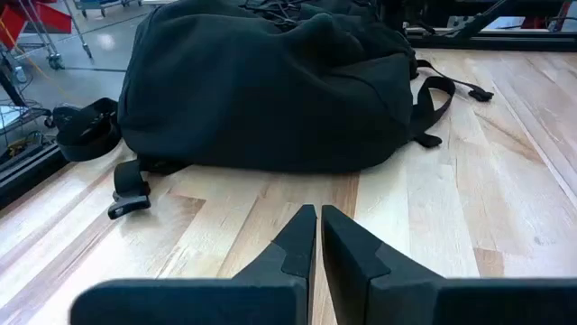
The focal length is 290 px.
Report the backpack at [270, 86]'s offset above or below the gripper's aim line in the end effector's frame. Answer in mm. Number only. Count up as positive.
32
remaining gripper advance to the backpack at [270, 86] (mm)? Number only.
172
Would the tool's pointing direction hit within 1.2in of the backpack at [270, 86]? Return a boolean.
false
